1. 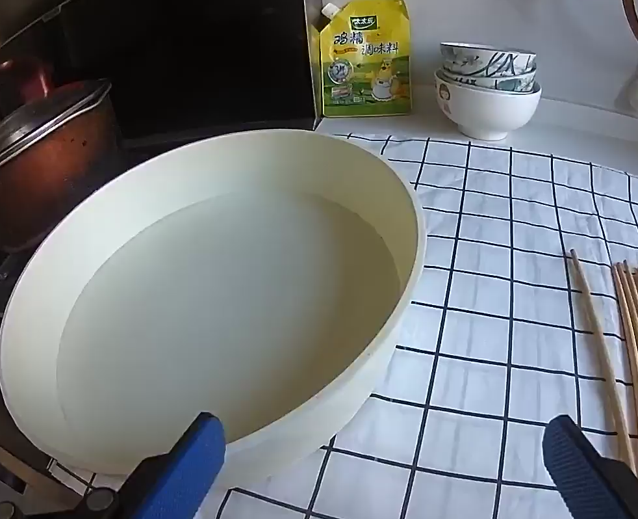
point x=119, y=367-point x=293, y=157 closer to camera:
Point x=119, y=367
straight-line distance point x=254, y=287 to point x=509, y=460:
19 cm
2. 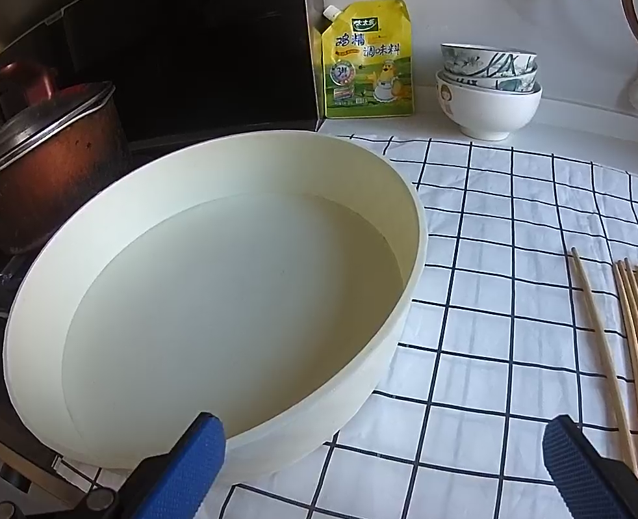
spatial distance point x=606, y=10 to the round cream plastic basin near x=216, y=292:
59 cm
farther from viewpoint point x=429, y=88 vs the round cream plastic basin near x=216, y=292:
Point x=429, y=88
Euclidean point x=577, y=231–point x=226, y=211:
32 cm
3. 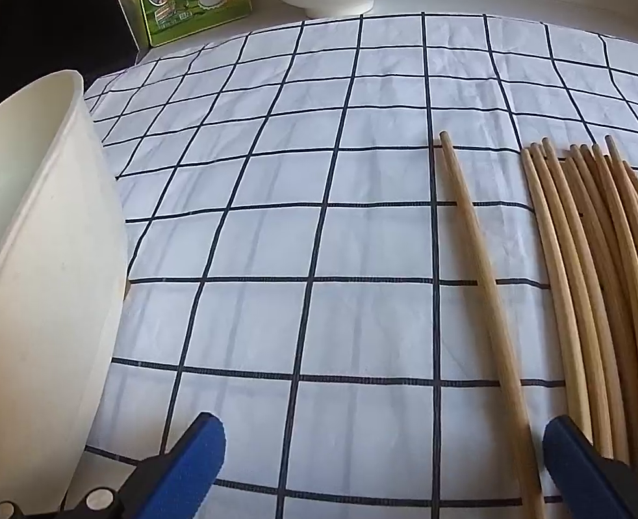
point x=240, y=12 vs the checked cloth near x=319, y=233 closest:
The checked cloth near x=319, y=233
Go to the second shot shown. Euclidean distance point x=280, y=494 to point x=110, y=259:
25 cm
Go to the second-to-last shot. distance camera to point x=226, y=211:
35 cm
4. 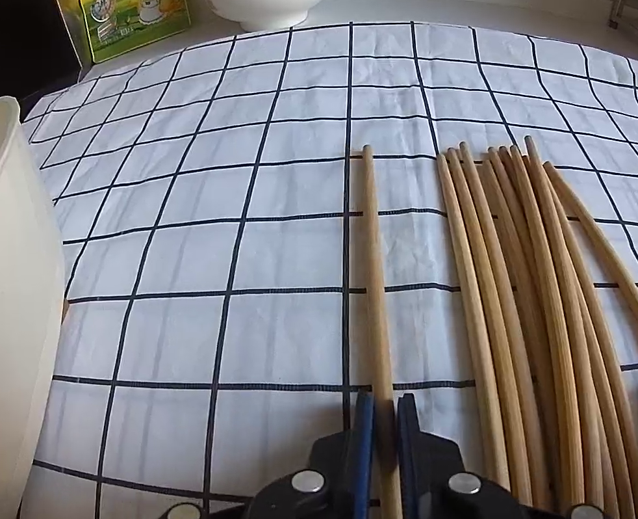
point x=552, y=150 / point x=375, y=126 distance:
10 cm
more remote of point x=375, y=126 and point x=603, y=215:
Point x=375, y=126
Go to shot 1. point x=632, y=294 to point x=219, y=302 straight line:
31 cm
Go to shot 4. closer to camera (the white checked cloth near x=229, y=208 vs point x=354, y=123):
The white checked cloth near x=229, y=208
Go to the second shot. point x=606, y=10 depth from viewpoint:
36 cm
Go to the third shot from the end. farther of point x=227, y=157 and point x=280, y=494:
Point x=227, y=157
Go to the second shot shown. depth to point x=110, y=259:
32 cm
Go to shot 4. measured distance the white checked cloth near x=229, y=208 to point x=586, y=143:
21 cm
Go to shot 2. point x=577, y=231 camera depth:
30 cm
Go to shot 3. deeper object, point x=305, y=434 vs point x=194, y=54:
Point x=194, y=54
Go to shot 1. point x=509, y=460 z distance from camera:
17 cm
